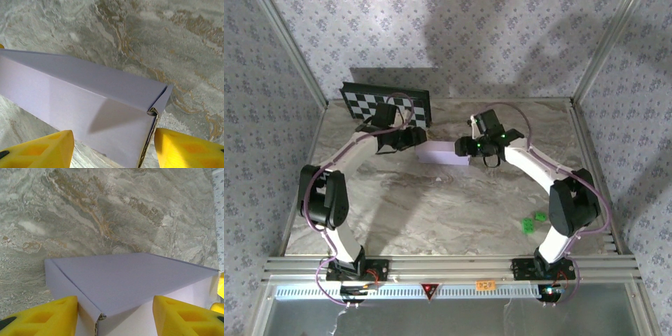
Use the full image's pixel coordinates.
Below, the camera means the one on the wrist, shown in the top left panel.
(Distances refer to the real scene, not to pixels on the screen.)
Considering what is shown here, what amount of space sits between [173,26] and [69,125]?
21.3 centimetres

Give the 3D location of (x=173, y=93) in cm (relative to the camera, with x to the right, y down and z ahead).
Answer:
(9.3, 1.4, 20.6)

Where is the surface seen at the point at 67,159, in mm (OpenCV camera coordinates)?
(-28, 47, 84)

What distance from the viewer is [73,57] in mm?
285

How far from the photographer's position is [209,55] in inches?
7.67

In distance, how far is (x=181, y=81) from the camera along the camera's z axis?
0.20m

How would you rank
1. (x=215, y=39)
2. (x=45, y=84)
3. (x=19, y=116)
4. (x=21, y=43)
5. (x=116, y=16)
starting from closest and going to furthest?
(x=45, y=84)
(x=215, y=39)
(x=116, y=16)
(x=19, y=116)
(x=21, y=43)

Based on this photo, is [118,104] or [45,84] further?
[45,84]

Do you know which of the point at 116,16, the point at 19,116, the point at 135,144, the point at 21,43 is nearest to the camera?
the point at 135,144

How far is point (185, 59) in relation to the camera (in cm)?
20.6

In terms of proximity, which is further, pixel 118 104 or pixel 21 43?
pixel 21 43

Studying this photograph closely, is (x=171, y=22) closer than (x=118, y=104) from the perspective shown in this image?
No

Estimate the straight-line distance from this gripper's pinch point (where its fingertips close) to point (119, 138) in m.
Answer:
0.007

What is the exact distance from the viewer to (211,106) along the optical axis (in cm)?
18.7

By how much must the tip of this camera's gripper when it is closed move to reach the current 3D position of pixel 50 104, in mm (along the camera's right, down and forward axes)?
(-52, -19, 19)

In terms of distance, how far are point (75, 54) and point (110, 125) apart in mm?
229

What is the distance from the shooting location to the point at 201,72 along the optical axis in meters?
0.20

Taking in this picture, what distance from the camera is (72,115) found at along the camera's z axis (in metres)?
0.10

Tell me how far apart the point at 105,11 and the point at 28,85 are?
21.5 cm

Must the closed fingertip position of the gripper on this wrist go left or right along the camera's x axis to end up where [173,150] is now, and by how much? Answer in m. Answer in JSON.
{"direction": "right", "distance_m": 0.029}

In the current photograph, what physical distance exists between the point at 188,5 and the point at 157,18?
0.156ft

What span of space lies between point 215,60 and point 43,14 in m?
0.38

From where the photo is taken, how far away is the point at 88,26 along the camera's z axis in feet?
0.92

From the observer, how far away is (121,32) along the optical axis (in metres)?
0.25

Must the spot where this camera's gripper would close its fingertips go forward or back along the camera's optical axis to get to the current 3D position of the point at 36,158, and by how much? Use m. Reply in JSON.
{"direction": "back", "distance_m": 0.034}

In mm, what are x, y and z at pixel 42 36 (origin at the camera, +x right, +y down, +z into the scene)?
(-170, -117, 330)

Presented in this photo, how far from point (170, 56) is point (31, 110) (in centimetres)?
20.1
